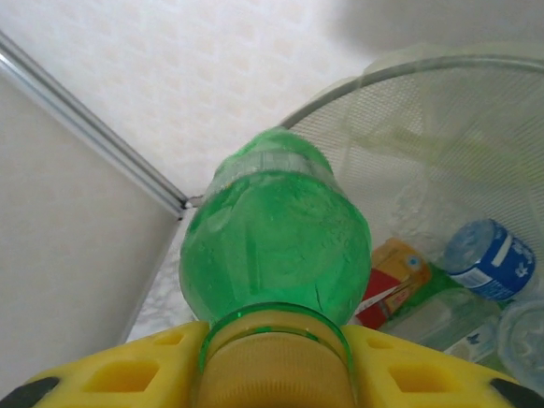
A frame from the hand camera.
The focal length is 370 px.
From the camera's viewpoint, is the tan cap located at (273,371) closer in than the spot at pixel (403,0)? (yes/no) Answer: Yes
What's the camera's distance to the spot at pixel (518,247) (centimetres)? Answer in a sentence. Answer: The range from the camera to the spot at pixel (518,247) is 31.7 centimetres.
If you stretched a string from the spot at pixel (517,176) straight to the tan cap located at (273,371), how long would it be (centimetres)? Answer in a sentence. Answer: Between the spot at pixel (517,176) and the tan cap located at (273,371), the distance is 28.7 centimetres.
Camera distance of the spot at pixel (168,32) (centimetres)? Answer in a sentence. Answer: Relative to the camera, the spot at pixel (168,32) sits at a depth of 45.4 centimetres.
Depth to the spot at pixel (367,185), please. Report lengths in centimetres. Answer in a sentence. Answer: From the viewpoint of this photo, the spot at pixel (367,185) is 35.0 centimetres away.
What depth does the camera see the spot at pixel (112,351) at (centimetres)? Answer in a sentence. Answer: The depth of the spot at pixel (112,351) is 7.4 centimetres.
